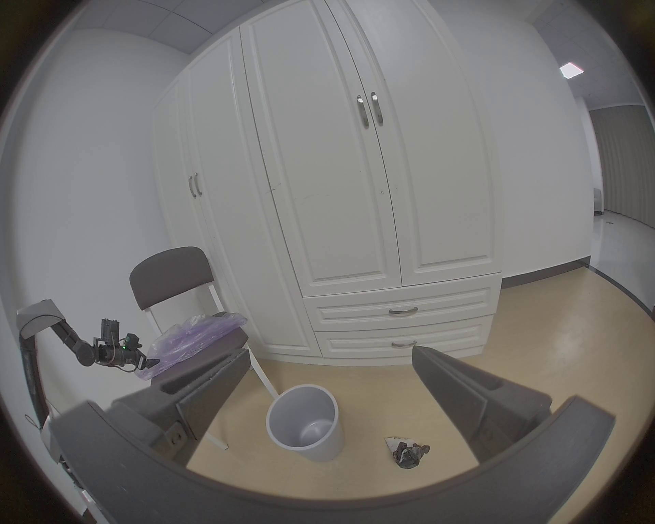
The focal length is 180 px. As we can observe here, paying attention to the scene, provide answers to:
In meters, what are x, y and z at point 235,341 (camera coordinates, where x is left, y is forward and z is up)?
(0.314, 0.535, -0.271)

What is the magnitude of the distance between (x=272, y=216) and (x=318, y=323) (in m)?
0.492

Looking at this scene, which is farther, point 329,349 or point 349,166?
point 329,349

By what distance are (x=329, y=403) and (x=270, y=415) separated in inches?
7.71

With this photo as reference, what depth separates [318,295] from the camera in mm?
710

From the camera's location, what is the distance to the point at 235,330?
59.1cm

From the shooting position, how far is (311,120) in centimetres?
48.6

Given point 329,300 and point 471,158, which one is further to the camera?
point 329,300

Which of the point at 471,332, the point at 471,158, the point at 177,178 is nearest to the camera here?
the point at 471,158

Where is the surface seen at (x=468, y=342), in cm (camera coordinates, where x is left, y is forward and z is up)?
(-62.4, 61.4, -35.4)

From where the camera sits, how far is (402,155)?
46.5cm

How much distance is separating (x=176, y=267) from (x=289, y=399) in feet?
2.386

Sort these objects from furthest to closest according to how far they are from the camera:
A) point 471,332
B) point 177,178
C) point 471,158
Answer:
point 177,178 → point 471,332 → point 471,158

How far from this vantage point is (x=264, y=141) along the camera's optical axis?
54.4cm

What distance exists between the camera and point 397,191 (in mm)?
508

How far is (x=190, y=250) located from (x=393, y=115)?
0.972 meters

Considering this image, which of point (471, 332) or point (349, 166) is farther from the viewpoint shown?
point (471, 332)

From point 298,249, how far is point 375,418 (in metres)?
0.733

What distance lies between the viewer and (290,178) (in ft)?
1.884

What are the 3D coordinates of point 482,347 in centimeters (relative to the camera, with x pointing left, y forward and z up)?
(-72.4, 61.0, -39.6)

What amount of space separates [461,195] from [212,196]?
96.2 cm

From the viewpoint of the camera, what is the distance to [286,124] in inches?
19.96

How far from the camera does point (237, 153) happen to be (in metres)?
0.580
